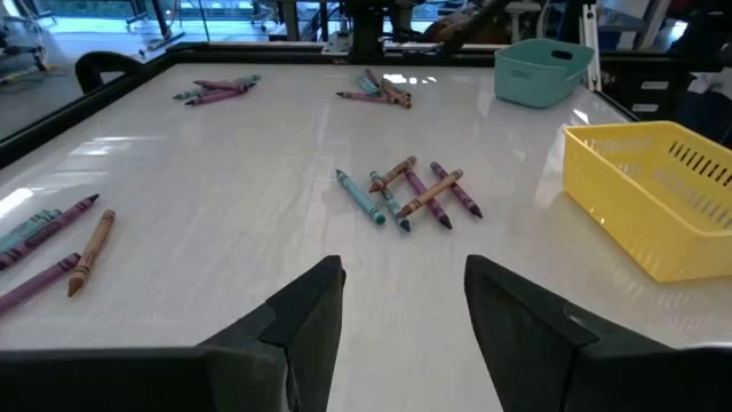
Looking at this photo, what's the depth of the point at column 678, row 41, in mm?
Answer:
The depth is 756 mm.
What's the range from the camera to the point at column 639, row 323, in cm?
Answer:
Roughly 24.1 cm from the viewpoint.
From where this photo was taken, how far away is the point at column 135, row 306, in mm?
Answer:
253 mm, roughly.
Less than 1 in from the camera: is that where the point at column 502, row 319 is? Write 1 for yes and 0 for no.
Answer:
0
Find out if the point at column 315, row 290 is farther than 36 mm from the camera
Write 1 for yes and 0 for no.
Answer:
1
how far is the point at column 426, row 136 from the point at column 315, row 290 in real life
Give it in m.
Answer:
Looks like 0.410 m.
